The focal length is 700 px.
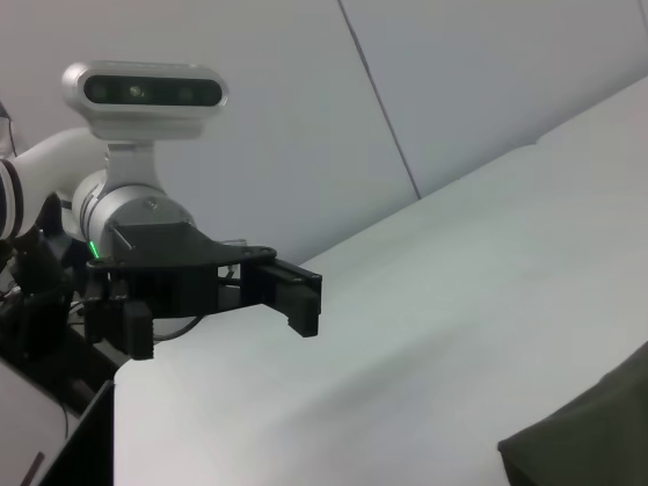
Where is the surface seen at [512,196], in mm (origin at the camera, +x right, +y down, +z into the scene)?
(215, -53, 795)

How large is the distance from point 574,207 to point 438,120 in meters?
0.272

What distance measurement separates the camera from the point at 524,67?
930 mm

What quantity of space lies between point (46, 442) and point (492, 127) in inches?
59.97

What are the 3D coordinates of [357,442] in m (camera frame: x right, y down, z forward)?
(0.025, 0.145, 0.513)

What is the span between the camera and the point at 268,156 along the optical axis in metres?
0.873

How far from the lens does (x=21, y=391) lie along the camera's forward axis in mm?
1855

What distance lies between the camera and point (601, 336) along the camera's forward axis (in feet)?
1.622

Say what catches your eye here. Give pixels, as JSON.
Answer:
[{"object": "shirt", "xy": [620, 433]}]

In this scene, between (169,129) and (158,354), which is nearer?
(169,129)

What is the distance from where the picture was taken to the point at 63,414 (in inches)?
75.57

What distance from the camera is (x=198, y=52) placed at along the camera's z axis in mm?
815

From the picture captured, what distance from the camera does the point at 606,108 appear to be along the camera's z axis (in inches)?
35.97

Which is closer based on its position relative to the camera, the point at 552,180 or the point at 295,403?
the point at 295,403

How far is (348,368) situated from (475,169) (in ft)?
1.385

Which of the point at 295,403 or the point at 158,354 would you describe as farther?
the point at 158,354

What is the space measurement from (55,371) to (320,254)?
1290 millimetres

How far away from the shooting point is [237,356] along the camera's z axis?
74.0 centimetres
